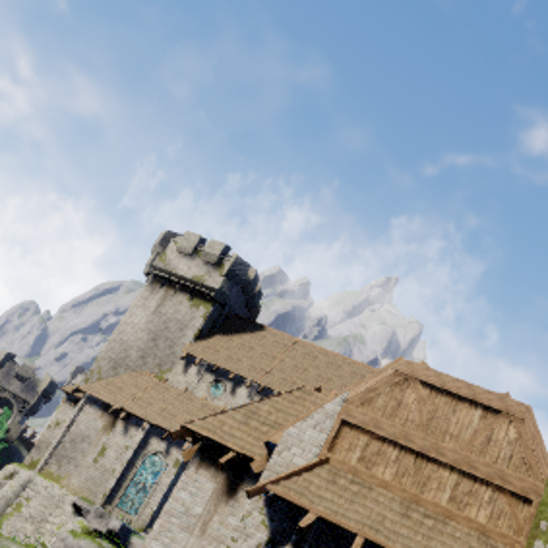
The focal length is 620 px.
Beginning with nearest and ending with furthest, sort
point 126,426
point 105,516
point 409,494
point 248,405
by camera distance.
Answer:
1. point 409,494
2. point 248,405
3. point 105,516
4. point 126,426

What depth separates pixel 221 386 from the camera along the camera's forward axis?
41.2 metres

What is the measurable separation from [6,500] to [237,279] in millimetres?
21225

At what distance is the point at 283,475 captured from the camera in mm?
12899

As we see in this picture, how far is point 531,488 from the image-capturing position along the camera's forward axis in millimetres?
12813

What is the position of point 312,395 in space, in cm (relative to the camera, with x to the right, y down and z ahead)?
(117, 394, 1918)

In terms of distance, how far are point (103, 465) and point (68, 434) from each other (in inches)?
128

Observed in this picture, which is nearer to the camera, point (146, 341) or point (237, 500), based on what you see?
point (237, 500)

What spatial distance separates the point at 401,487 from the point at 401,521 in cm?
87

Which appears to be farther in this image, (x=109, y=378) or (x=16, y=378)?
(x=16, y=378)

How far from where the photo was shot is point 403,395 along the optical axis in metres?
14.4

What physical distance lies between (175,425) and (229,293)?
38.6 ft

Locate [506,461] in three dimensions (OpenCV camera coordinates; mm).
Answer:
(4955, 4122, 13267)

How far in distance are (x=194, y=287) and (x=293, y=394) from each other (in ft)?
88.4

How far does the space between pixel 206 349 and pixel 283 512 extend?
30211 mm

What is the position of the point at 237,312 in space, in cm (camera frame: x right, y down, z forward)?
(-295, 333, 4778)

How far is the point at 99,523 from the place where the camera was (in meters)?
28.5

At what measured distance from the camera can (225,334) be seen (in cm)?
4496

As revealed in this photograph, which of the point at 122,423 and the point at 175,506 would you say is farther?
the point at 122,423

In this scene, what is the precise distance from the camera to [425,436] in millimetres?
13658

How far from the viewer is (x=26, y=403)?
203 ft

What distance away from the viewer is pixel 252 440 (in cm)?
1692

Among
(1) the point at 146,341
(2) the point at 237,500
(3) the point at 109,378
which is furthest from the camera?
(1) the point at 146,341
